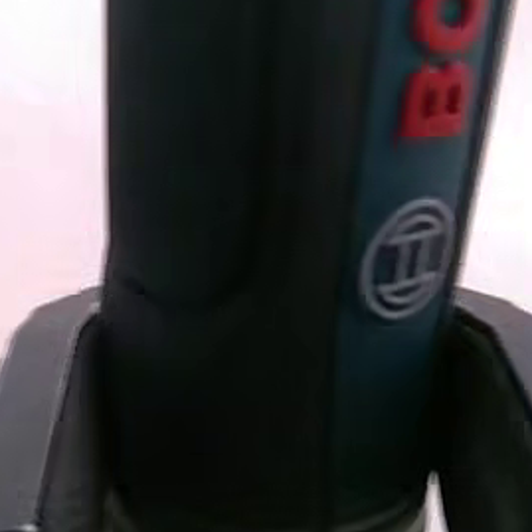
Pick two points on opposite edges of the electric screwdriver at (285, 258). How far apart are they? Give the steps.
True span ≈ 3.3 cm
Edges: (106, 255), (460, 261)
Span in the image = √((460 - 106)² + (261 - 255)²) = 354 px
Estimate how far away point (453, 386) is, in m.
0.08
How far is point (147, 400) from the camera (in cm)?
7.5
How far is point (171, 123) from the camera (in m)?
0.06
